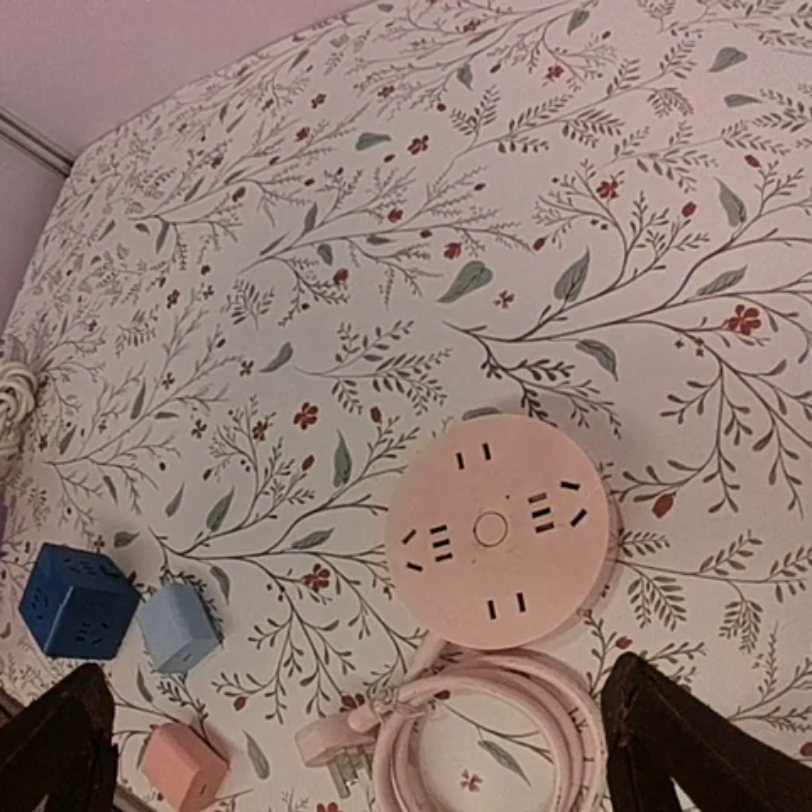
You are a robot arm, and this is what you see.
**Does the plug at <327, 743> lie on the left-hand or right-hand side of the gripper? Answer in JSON.**
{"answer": "left"}

**How far forward, along the gripper's axis, is the cube at <80, 604> from the tips of the jaws (millimetres)? Answer in JSON.**
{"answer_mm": 186}

**Should the hand be moved left or right to match up with the round pink power strip at <496, 520>? Answer in JSON.**
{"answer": "right"}

**which way to nudge the arm for the cube at <80, 604>, left or right
Answer in JSON.**
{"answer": "left"}

**how far do the fingers have to go forward to get to the plug at <327, 743>
Report lengths in millimetres. Answer in JSON.**
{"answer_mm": 81}

**How far does the hand need to go straight ahead to be even with the round pink power strip at <496, 520> (millimetres)? Answer in JSON.**
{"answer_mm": 126}

**What is the vertical displacement of the plug at <327, 743> from the gripper axis in the gripper's frame (millimetres)? Answer in JSON. Count down as positive.**
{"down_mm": 146}

